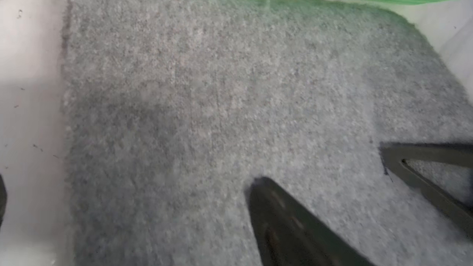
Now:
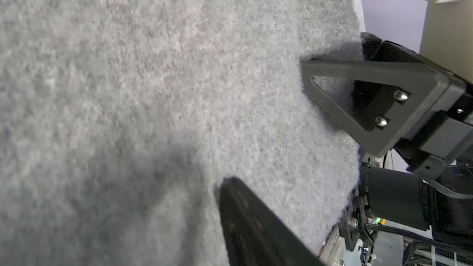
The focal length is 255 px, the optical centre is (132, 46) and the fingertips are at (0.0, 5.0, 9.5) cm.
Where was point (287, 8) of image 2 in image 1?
[351, 93]
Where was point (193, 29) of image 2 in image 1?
[239, 103]
